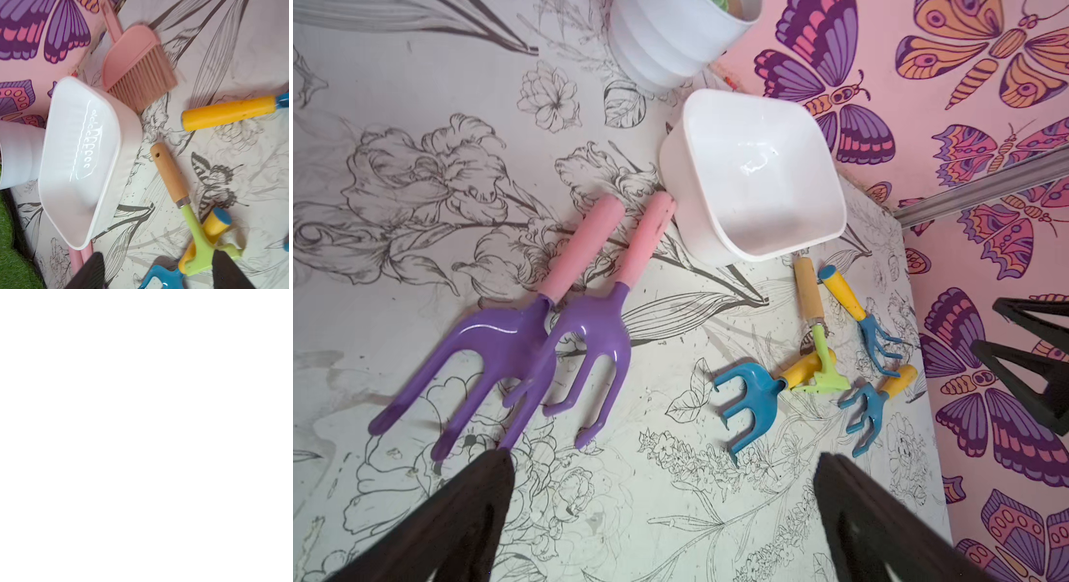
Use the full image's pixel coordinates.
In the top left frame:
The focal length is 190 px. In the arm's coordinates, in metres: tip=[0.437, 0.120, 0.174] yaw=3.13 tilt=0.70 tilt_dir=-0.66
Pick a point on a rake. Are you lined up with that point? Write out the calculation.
Rake: at (187, 214)
Where the gripper would land if lowered vertically: (235, 192)
Gap right in the picture ≈ -0.049 m
Gap up in the picture ≈ -0.028 m
Picture right, in the arm's axes = (cos(yaw), sin(yaw)) = (cos(3.13), sin(3.13)) = (-1.000, 0.012)
Picture up, in the arm's axes = (-sin(yaw), cos(yaw)) = (-0.012, -1.000)
Move = gap right × picture right + gap up × picture up = -0.049 × (-1.000, 0.012) + (-0.028) × (-0.012, -1.000) = (0.049, 0.027) m
Target = tip + move = (0.437, 0.120) + (0.049, 0.027) = (0.486, 0.147) m
Length of the move = √(0.049² + 0.027²) = 0.056 m
Lined up (within 0.02 m)? 0.056 ≥ 0.02, so no
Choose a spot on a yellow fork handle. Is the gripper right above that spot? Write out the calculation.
Yellow fork handle: at (216, 223)
Where the gripper would land if lowered vertically: (235, 192)
Gap right in the picture ≈ -0.015 m
Gap up in the picture ≈ -0.032 m
Picture right, in the arm's axes = (cos(yaw), sin(yaw)) = (cos(3.13), sin(3.13)) = (-1.000, 0.012)
Picture up, in the arm's axes = (-sin(yaw), cos(yaw)) = (-0.012, -1.000)
Move = gap right × picture right + gap up × picture up = -0.015 × (-1.000, 0.012) + (-0.032) × (-0.012, -1.000) = (0.015, 0.032) m
Target = tip + move = (0.437, 0.120) + (0.015, 0.032) = (0.452, 0.152) m
Length of the move = √(0.015² + 0.032²) = 0.035 m
Lined up (within 0.02 m)? 0.035 ≥ 0.02, so no
